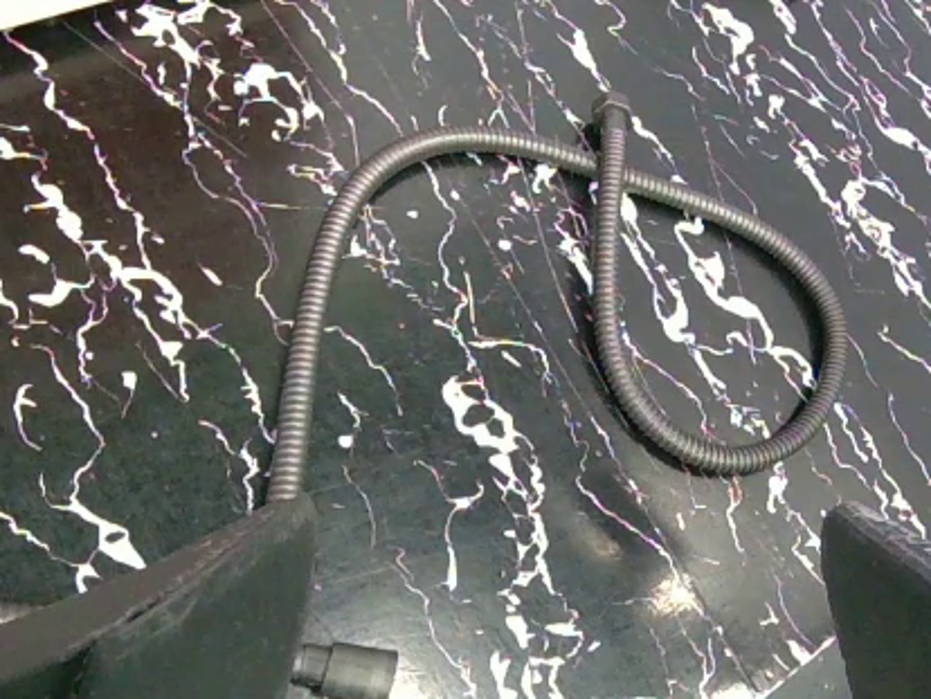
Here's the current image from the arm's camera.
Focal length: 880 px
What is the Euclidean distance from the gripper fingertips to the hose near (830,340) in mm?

385

